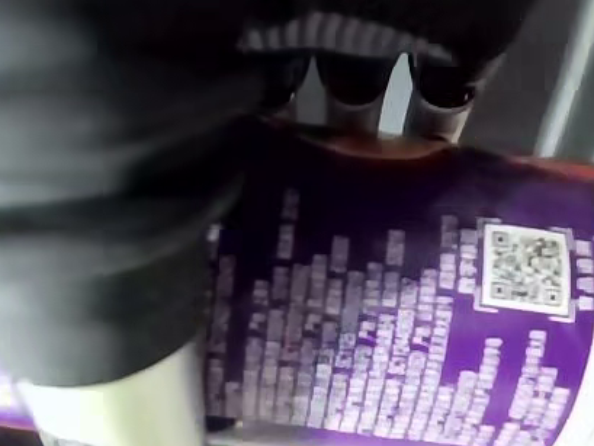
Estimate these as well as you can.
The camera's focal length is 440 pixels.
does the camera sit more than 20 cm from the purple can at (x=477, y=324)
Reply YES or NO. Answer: NO
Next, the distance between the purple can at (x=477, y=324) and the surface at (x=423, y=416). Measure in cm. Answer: Roughly 2.0 cm in a straight line.
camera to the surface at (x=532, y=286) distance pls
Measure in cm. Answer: Approximately 8.3 cm.
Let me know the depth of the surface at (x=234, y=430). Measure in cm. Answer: Depth: 8.3 cm.
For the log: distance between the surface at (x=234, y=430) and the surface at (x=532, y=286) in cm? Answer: My estimate is 6.3 cm.
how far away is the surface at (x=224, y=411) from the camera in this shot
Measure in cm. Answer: The depth is 8.1 cm.
